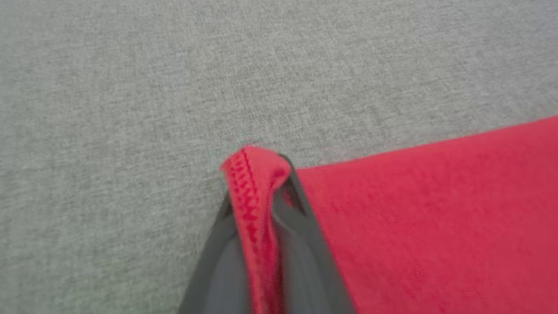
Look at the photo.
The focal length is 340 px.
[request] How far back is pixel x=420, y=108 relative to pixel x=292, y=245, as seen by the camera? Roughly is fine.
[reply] 2in
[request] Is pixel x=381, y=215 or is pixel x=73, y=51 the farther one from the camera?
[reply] pixel x=73, y=51
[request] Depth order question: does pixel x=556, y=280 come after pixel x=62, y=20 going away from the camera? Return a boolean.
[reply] false
